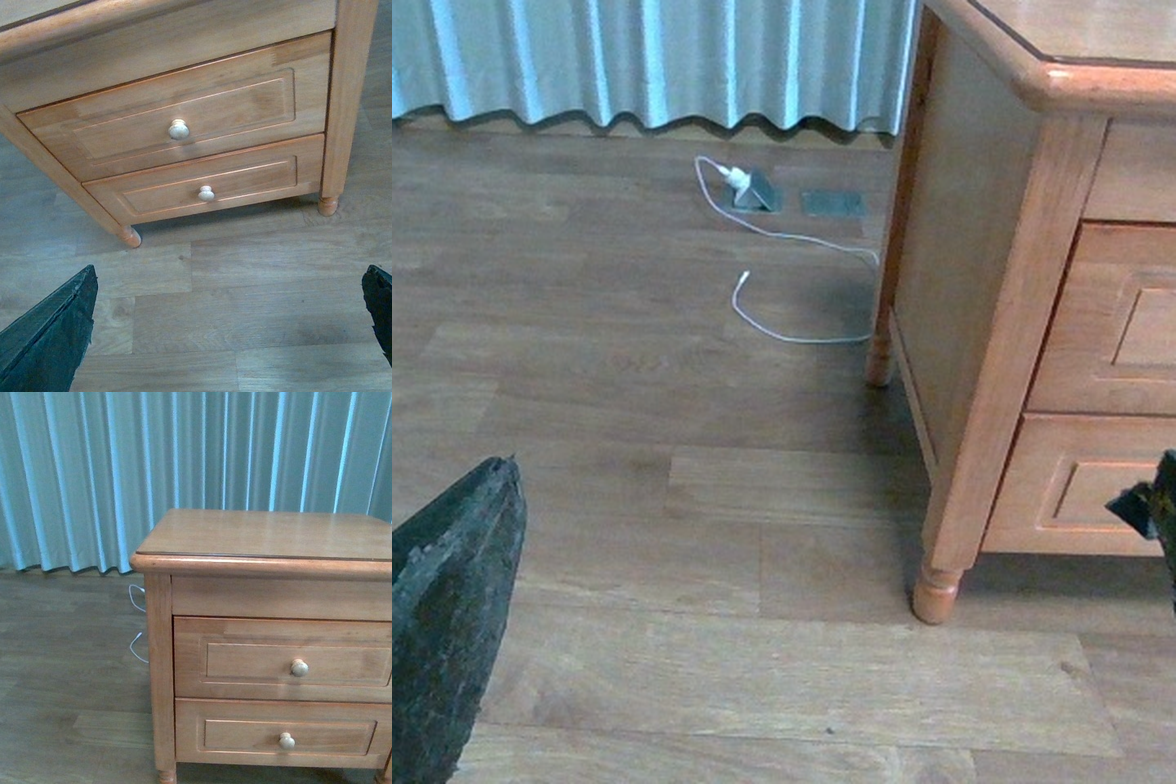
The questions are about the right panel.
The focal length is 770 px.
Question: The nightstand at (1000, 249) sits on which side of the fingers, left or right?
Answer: right

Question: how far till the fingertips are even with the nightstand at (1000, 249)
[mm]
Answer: 362

